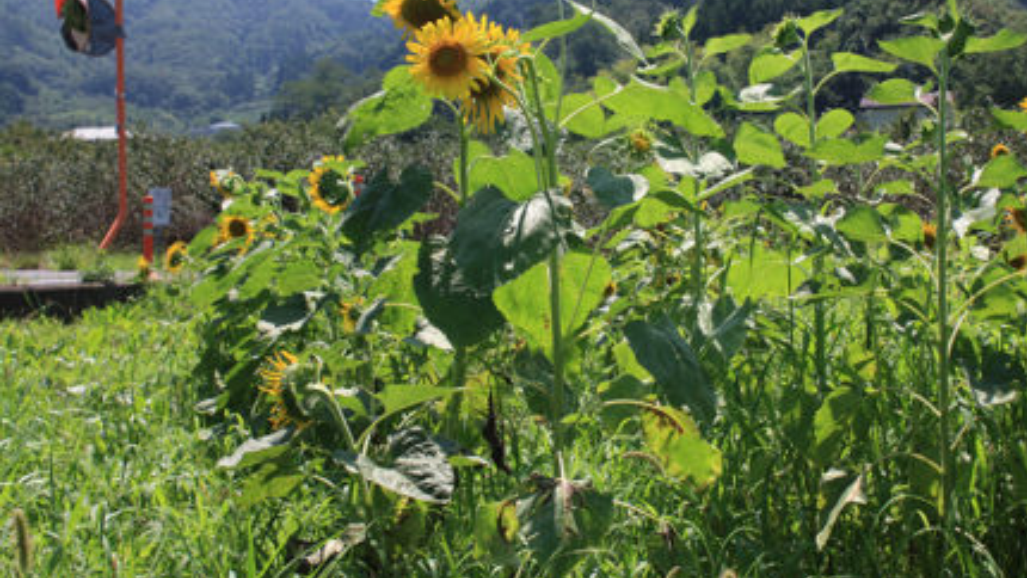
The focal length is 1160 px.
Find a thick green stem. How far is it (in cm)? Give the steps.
Location: (942, 292)
Opposite edges: (942, 53), (946, 550)
Apparent size = sqrt((946 - 942)^2 + (550 - 53)^2) = 497 px
Real size: about 117.5 cm
Distance = focal length * real size / apparent size = 1160 * 117.5 / 497 = 274.2 cm
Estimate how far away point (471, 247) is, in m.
2.388
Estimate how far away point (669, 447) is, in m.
2.705
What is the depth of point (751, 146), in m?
2.926
